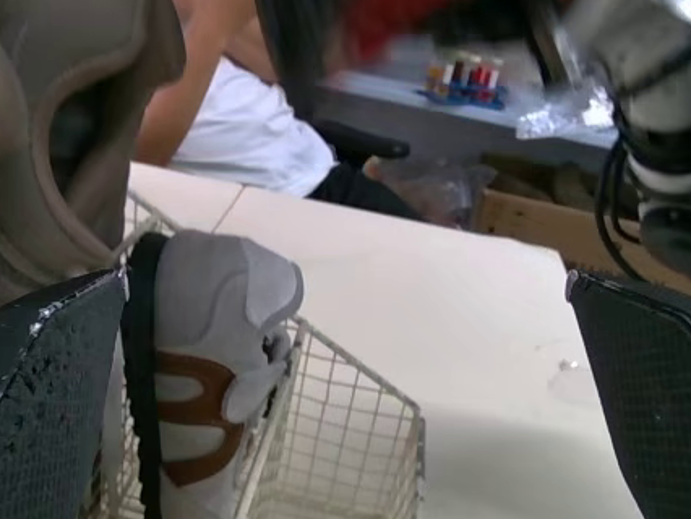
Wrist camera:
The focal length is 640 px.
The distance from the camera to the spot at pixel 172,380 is 22 centimetres.
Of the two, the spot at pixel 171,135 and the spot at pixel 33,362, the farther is the spot at pixel 171,135.
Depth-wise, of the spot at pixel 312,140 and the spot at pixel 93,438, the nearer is the spot at pixel 93,438.
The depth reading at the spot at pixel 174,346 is 22 centimetres.
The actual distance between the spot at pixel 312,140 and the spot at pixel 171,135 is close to 33 centimetres.
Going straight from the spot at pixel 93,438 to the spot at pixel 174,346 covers 14 centimetres.
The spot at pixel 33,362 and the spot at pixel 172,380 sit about 16 centimetres from each other.
